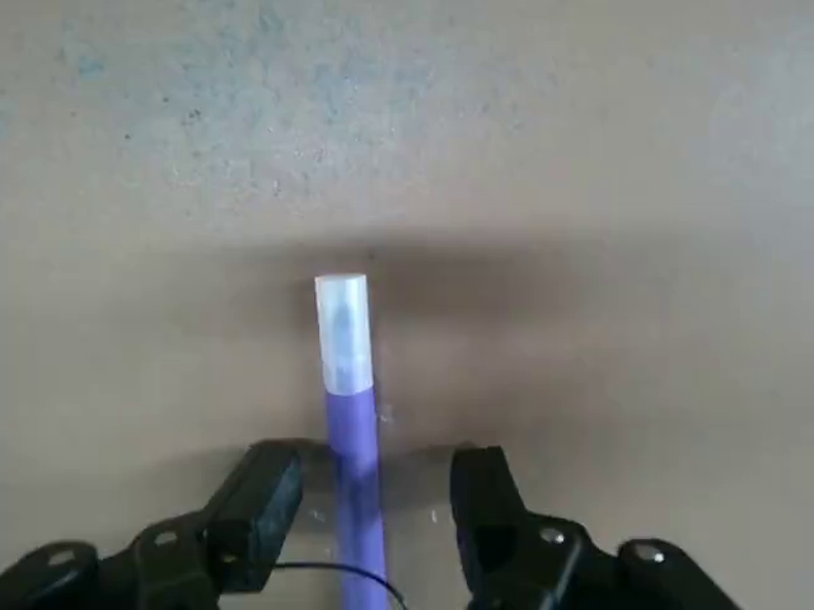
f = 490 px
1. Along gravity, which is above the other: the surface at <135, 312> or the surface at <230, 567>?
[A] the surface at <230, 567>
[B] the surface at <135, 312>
[A]
